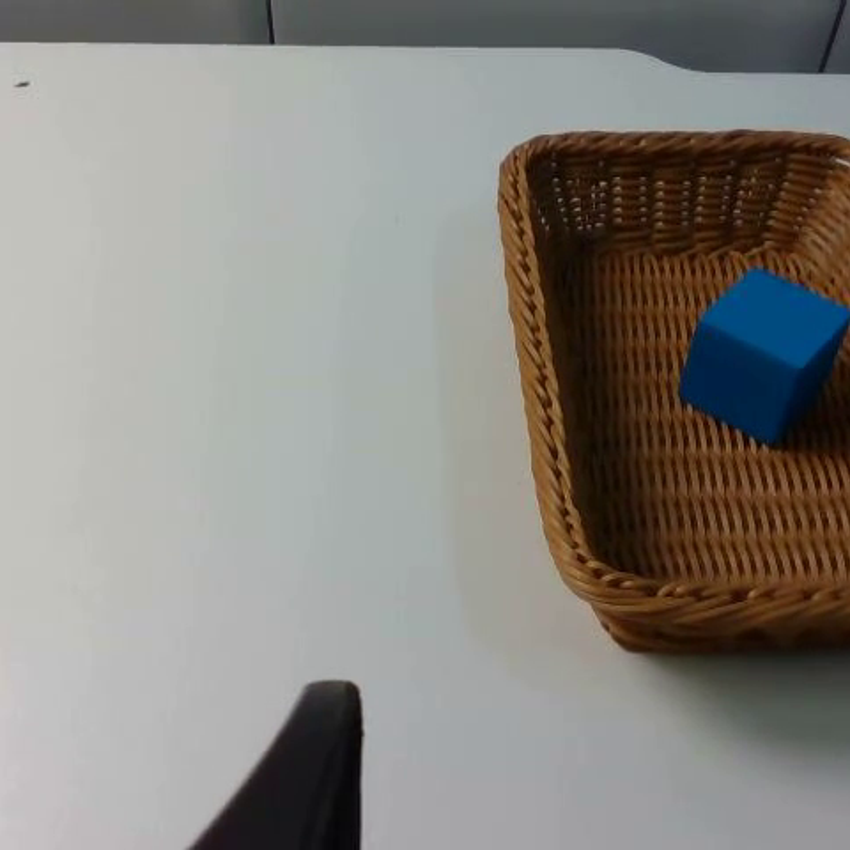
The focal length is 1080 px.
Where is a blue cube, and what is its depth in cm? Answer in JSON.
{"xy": [767, 340], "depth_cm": 48.1}
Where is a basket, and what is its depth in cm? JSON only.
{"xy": [703, 539], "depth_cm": 47.8}
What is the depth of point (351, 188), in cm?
66.0
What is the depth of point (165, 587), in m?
0.471
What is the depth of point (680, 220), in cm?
60.1
